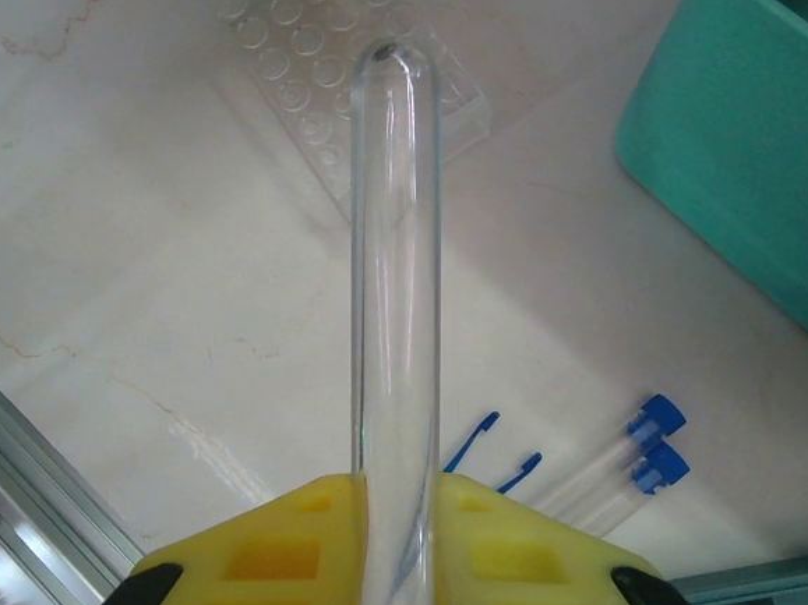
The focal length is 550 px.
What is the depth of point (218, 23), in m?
0.29
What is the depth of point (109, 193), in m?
0.29
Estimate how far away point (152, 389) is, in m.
0.27
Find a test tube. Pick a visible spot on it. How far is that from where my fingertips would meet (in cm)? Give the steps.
Where the fingertips would meet: pixel (397, 506), depth ≈ 9.4 cm
Test tube: pixel (660, 418), depth ≈ 22.4 cm
Ahead = object depth - fingertip depth = 22.4 - 9.4 = 13.0 cm
Right of the fingertips ≈ 11.0 cm
Down from the fingertips ≈ 1.1 cm
Total distance = √(ahead² + right² + down²) = √(13.0² + 11.0² + 1.1²) = 17.1 cm
